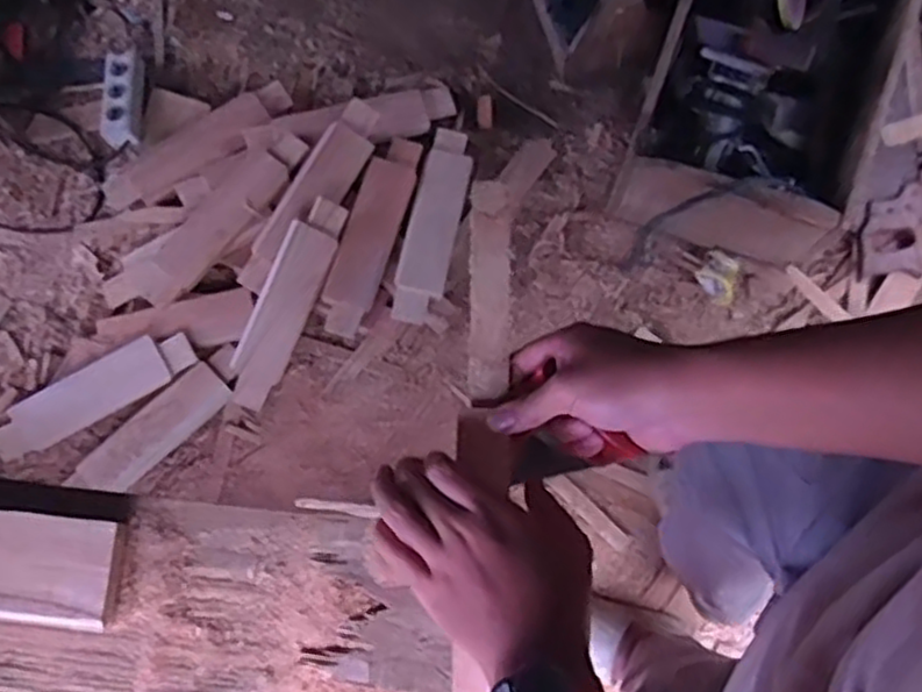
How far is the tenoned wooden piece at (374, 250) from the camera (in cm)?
134.8
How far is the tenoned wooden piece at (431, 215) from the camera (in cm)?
137.1
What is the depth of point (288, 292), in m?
1.318
